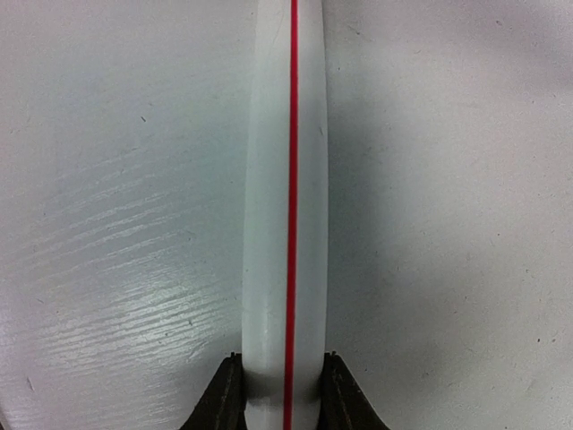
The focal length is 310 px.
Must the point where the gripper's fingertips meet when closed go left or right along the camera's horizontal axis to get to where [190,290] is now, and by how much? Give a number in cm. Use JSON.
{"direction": "left", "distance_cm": 3.3}

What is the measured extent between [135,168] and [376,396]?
4.95 inches

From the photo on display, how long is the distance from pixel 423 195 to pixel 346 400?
0.271 feet

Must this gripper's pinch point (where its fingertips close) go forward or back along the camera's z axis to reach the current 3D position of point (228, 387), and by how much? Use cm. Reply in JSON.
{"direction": "back", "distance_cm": 2.1}

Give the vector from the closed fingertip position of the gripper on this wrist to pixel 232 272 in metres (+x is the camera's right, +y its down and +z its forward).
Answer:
(-0.019, -0.032, 0.009)

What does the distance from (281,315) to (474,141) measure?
11.5cm

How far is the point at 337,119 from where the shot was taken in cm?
11.4

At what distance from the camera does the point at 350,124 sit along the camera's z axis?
0.375 feet

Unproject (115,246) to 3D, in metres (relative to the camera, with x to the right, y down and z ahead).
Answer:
(-0.059, 0.011, 0.100)

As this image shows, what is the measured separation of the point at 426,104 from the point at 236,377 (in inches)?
5.08

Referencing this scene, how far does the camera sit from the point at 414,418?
0.103 meters

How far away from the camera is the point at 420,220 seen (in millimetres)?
113

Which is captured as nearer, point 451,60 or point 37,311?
point 37,311

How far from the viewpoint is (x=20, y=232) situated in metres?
0.096

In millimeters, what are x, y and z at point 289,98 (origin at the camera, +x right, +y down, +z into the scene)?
(3, -40, 101)

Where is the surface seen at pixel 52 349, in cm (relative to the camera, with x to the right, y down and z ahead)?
(-9.1, 5.4, 9.2)

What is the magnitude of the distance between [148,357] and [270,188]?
0.075 m

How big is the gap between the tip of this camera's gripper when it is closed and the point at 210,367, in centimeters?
2.7

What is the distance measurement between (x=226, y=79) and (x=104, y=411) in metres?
0.141

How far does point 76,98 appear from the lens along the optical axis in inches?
4.11

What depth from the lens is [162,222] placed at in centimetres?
10.3

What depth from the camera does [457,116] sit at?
122 millimetres

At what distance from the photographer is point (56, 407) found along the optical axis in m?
0.088

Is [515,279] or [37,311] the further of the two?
[515,279]
